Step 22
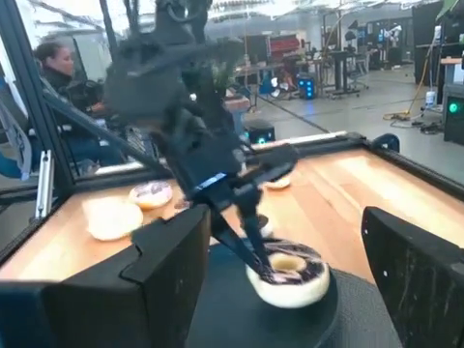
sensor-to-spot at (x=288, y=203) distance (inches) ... 21.9
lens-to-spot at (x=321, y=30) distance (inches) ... 167.5
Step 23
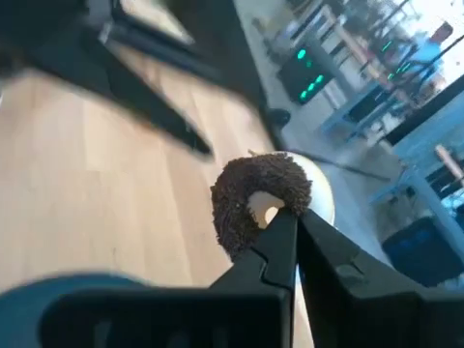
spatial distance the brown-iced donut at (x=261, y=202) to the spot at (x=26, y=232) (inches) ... 8.7
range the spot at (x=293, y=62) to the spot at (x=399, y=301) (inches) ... 146.8
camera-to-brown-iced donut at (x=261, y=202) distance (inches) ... 4.7
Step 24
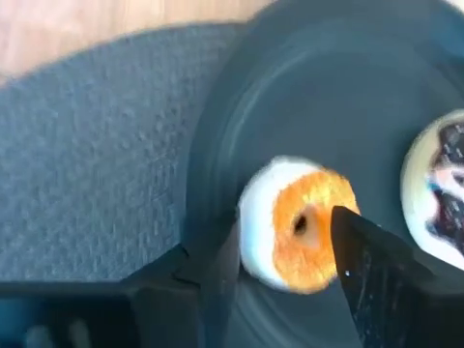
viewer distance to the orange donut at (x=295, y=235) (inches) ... 4.5
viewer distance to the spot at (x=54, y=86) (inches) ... 4.8
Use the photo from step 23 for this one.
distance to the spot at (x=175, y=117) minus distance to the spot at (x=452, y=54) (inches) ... -117.7
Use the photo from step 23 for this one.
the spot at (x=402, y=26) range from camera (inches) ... 129.0
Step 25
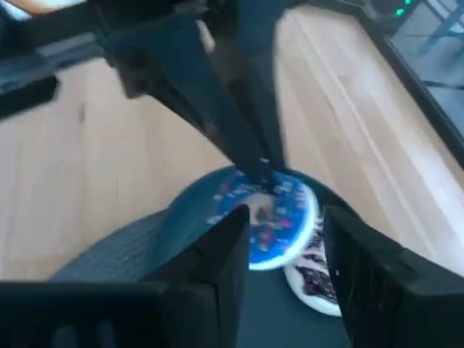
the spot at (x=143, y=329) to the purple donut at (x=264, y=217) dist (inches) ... 3.8
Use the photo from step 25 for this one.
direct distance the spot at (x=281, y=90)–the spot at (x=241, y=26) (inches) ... 11.4
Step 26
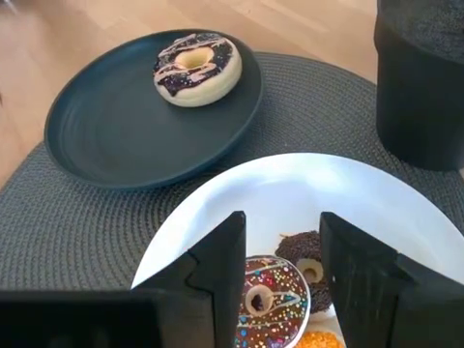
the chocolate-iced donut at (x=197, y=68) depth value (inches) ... 11.1
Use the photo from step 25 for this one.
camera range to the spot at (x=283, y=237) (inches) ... 4.9
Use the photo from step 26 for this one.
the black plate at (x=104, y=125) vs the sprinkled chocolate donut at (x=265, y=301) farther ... black plate
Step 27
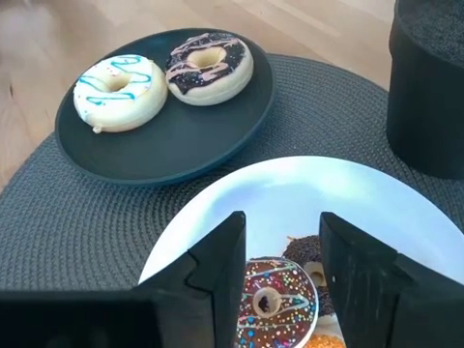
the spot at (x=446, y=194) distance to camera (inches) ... 8.3
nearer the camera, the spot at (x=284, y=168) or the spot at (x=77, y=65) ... spot at (x=284, y=168)
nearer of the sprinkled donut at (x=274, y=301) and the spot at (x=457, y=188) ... sprinkled donut at (x=274, y=301)
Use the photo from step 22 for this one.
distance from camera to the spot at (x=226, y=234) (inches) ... 12.4
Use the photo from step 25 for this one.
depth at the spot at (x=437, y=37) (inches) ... 116.2
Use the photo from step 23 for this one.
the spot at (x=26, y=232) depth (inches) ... 10.1
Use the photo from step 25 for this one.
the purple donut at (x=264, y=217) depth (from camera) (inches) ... 5.2
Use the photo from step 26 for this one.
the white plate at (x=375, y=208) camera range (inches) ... 8.0
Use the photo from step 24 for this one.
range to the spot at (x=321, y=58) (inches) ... 5.5
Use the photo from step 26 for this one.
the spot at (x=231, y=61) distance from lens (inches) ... 11.1
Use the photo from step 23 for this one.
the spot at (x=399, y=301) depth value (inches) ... 1.5
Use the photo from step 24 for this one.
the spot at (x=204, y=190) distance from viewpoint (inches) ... 4.8
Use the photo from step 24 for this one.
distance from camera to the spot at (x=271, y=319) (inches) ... 5.1
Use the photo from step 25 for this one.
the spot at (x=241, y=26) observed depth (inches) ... 4.6
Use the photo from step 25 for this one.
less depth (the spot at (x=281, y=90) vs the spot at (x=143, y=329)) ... spot at (x=143, y=329)
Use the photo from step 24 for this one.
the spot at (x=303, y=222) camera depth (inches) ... 4.6
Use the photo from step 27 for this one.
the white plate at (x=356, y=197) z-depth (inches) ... 8.4
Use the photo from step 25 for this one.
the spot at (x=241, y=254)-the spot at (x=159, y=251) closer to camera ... spot at (x=241, y=254)
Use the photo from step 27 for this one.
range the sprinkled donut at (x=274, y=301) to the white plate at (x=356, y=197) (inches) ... 4.0
